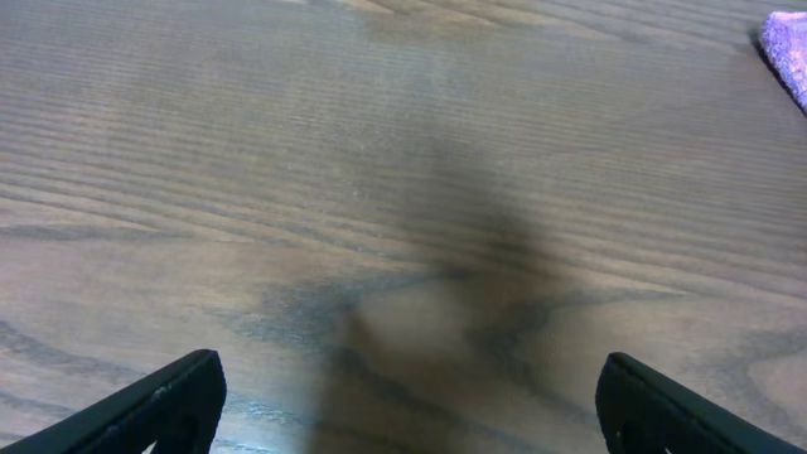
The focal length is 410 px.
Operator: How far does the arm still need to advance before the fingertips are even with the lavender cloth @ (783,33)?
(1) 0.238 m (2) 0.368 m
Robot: 1
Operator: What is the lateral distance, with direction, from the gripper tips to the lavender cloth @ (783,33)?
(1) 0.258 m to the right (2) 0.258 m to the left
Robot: 1
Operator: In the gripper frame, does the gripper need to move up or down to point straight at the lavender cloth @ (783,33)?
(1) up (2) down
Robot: 1
